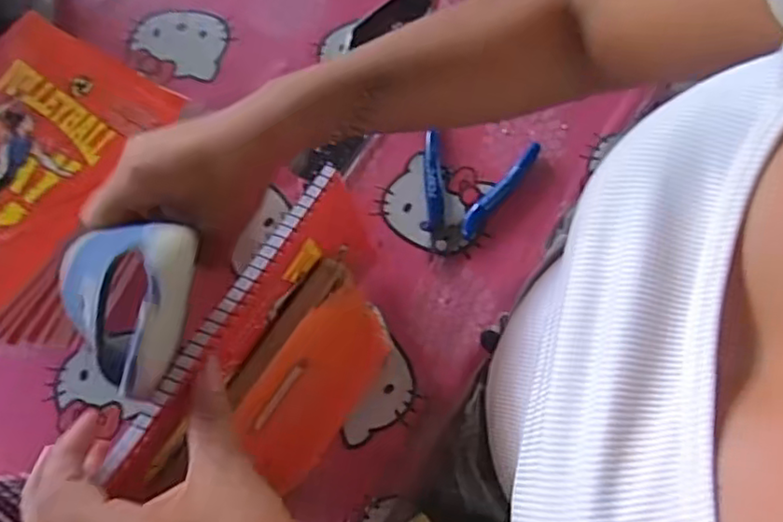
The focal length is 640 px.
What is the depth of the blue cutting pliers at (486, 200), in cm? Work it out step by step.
Opposite edges: (437, 132), (438, 255)
True size parallel to the image plane ~ 9.1 cm
Size in the image = sqrt((438 - 437)**2 + (255 - 132)**2) = 123 px
Distance = focal length * true size / size in the image = 640 * 9.1 / 123 = 47.3 cm
